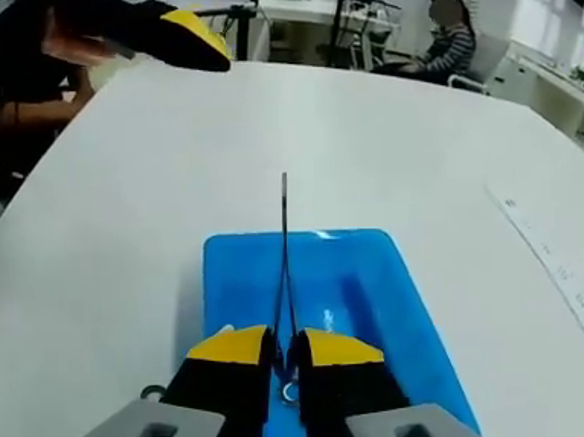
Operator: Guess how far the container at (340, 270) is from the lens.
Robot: Approximately 23.0 cm.
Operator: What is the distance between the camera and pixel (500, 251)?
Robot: Pixel (500, 251) sits about 29.1 cm away.
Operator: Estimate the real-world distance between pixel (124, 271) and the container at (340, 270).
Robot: It's about 16.3 cm.
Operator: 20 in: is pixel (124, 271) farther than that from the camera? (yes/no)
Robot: No.
